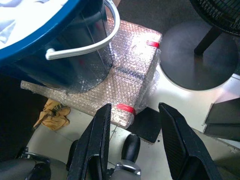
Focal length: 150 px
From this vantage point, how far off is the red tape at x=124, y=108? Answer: 0.470 m.
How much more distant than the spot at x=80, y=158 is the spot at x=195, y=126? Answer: 0.587 m.
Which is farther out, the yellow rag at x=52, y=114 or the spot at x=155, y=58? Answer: The yellow rag at x=52, y=114.
